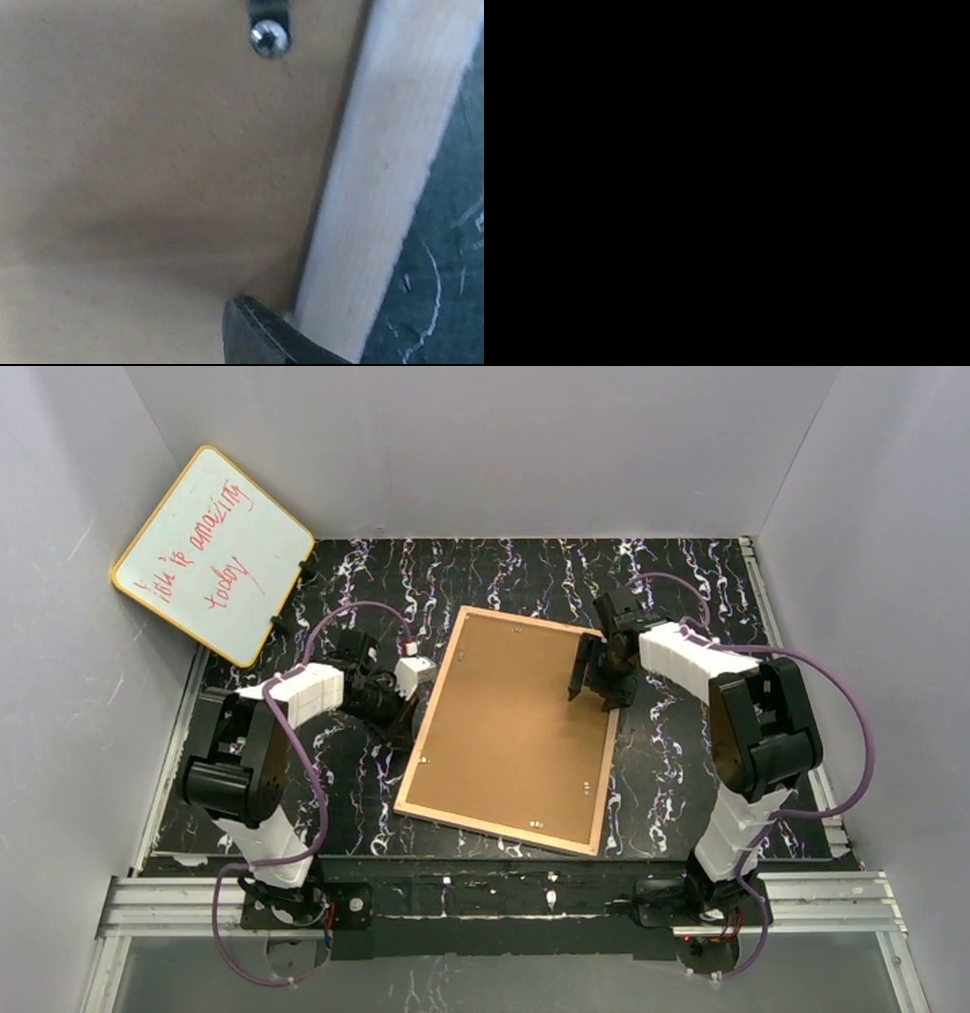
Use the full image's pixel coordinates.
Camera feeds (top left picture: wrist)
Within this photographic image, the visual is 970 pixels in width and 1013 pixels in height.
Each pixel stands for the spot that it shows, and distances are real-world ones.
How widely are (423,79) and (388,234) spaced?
0.113ft

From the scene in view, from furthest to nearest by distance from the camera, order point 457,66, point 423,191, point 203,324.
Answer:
point 203,324, point 423,191, point 457,66

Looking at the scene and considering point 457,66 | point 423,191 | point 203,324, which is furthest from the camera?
point 203,324

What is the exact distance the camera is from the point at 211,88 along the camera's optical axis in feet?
0.445

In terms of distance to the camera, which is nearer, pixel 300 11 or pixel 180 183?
pixel 300 11

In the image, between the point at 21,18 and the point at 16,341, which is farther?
the point at 16,341

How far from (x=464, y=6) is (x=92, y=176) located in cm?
8.4

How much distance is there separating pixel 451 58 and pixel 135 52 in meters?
0.060

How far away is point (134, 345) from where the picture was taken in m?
0.174

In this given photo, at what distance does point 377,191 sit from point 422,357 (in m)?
0.056

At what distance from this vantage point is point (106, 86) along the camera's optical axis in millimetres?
137

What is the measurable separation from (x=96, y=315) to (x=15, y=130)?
57 millimetres

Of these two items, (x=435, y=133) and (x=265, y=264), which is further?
(x=265, y=264)

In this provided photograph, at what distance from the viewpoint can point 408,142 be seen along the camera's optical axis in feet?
0.432

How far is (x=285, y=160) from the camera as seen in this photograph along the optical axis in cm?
14.3

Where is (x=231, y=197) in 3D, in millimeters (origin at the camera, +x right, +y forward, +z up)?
(-3, 149, -4)

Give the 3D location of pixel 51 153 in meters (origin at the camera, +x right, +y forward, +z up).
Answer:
(-0.045, 0.145, 0.007)

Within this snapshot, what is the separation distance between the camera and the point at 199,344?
17.2 cm

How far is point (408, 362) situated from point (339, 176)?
0.200ft

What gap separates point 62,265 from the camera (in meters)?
0.161

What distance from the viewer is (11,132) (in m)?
0.143

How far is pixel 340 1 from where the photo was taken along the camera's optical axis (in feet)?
0.412

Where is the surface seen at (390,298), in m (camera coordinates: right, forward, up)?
(0.036, 0.161, -0.029)
